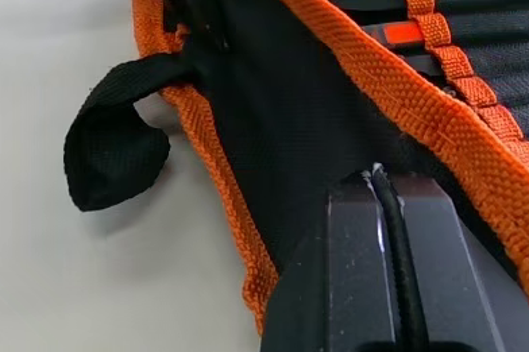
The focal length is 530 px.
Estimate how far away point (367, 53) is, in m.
0.120
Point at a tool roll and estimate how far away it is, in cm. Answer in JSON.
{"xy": [425, 39], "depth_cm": 16.6}
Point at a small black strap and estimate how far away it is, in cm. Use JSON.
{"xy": [114, 151], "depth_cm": 12.8}
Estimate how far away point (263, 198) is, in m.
0.124
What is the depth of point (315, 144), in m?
0.124
